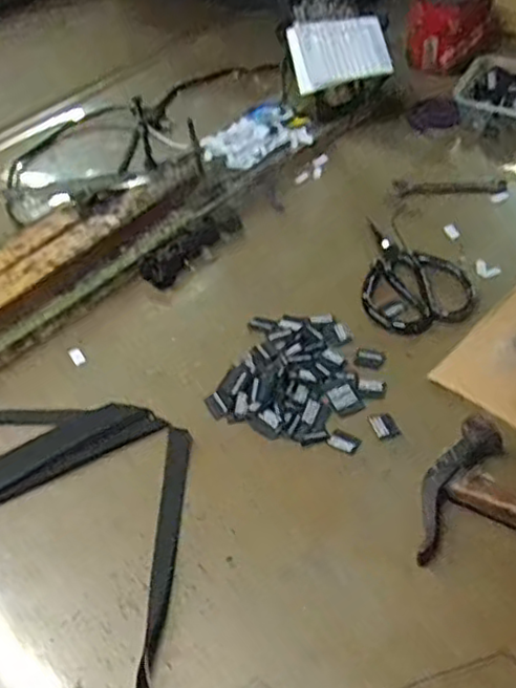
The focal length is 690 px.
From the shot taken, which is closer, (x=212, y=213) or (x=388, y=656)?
(x=388, y=656)

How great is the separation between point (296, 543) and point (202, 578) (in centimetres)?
7.1

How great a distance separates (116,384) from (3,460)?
0.371ft

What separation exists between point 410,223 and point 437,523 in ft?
1.235

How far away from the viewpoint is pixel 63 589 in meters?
0.480

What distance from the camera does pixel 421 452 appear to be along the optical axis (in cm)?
53.0

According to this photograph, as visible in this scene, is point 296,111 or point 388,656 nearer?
point 388,656

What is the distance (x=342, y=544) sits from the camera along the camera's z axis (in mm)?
480

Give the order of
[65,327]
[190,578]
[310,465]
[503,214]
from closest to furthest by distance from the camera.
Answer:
[190,578], [310,465], [65,327], [503,214]

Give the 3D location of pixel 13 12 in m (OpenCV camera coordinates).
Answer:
(-0.450, -0.598, 1.495)

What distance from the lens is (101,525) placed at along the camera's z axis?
1.698 ft

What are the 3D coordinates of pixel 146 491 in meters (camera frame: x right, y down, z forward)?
(-0.086, 0.116, 0.532)

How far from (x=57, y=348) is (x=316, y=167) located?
1.215 feet

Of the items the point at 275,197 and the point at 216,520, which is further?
the point at 275,197

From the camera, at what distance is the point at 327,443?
549 mm

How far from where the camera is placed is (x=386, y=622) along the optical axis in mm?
430

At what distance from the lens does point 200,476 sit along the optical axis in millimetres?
536

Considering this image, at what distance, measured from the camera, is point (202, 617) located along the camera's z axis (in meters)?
0.452

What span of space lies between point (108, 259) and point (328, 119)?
0.332 metres

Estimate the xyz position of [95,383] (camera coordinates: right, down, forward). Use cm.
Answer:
(-14.0, 3.9, 62.6)

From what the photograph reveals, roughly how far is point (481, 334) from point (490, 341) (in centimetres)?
1.3

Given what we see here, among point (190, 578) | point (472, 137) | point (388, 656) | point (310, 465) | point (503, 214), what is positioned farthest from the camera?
point (472, 137)

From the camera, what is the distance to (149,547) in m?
0.495
